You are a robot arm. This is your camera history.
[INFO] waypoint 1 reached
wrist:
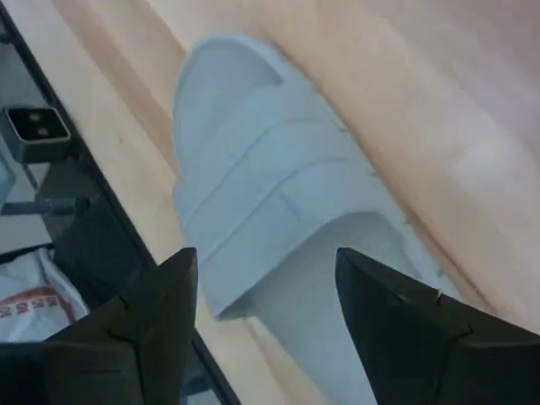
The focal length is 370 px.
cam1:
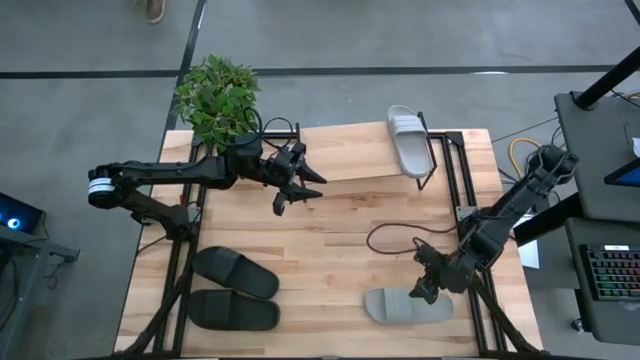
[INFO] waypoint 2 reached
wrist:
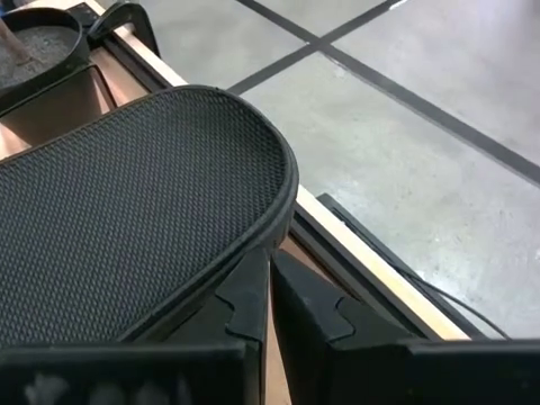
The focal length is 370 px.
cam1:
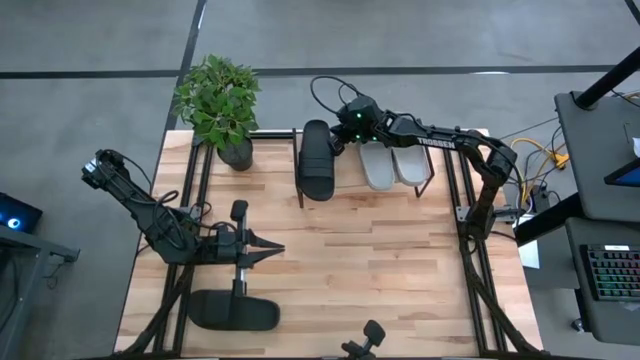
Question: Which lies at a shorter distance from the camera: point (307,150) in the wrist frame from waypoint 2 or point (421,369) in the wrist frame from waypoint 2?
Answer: point (421,369) in the wrist frame from waypoint 2

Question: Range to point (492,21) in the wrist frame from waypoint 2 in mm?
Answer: 1884 millimeters

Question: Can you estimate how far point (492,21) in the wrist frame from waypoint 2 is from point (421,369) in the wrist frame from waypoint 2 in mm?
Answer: 2325 millimeters

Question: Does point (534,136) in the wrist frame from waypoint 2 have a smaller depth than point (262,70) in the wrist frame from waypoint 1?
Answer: nope

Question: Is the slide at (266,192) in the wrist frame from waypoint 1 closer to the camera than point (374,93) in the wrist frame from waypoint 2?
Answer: yep

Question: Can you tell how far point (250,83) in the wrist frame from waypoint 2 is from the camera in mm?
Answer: 1657 millimeters

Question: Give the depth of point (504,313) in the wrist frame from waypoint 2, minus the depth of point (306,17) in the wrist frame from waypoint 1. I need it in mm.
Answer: 902 millimeters

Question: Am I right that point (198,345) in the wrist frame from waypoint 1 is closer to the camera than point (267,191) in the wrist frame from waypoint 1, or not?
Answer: nope

